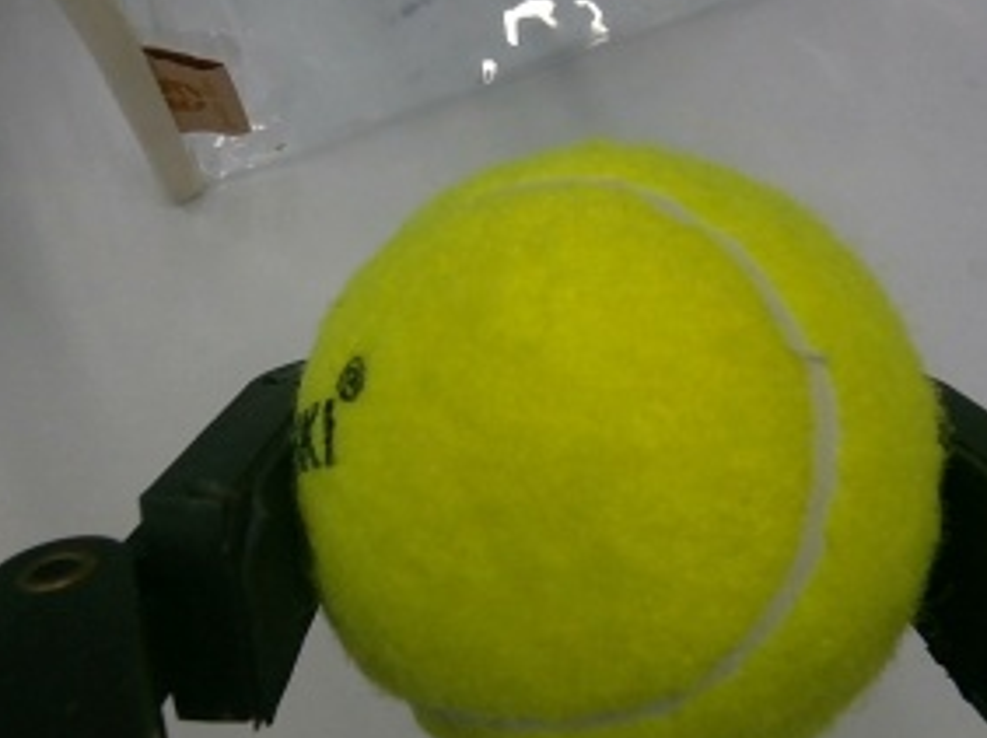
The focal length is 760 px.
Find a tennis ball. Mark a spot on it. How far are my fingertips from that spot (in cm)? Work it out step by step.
Where the fingertips would meet: pixel (587, 407), depth ≈ 11.2 cm
Tennis ball: pixel (617, 438), depth ≈ 5.9 cm
Forward = object depth - fingertip depth = 5.9 - 11.2 = -5.3 cm
Right of the fingertips ≈ -0.2 cm
Down from the fingertips ≈ -0.1 cm
Straight-line distance = √(forward² + right² + down²) = √((-5.3)² + (-0.2)² + (-0.1)²) = 5.3 cm
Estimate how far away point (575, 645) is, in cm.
6.0
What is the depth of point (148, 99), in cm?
18.0
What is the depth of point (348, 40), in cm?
23.9
